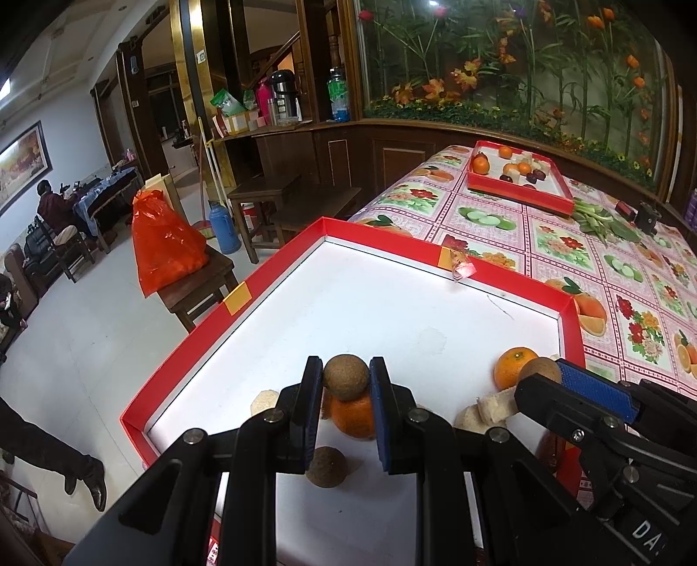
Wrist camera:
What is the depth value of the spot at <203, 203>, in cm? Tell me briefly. The spot at <203, 203> sits 193.1 cm from the camera.
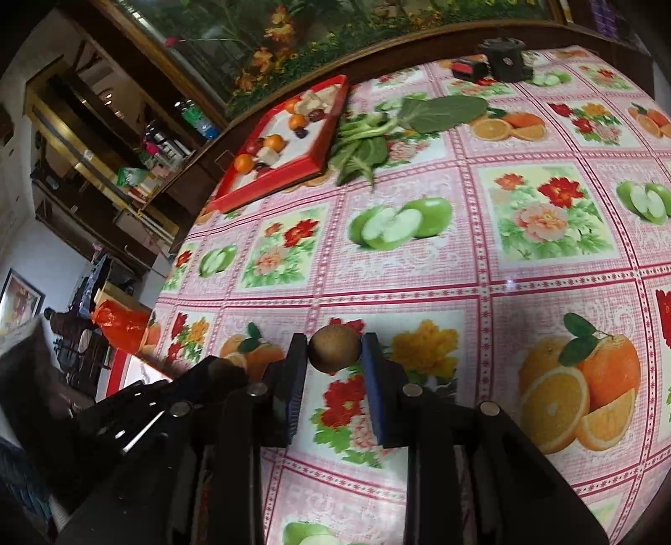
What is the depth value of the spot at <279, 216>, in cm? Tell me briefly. The spot at <279, 216> sits 29.2 cm from the camera.
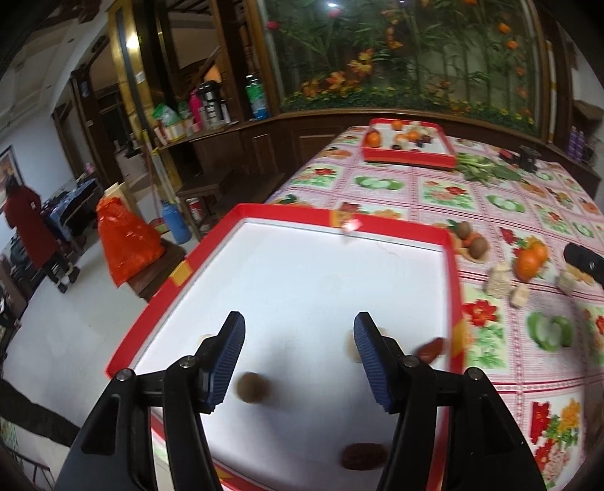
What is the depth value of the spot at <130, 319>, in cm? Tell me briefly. The spot at <130, 319> sits 119.0 cm from the camera.
